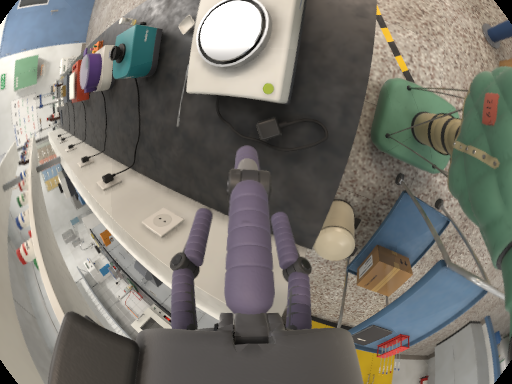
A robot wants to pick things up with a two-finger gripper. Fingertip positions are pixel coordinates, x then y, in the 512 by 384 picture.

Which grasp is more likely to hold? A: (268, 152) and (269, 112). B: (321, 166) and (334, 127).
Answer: A

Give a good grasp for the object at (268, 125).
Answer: [[272, 113], [277, 152]]

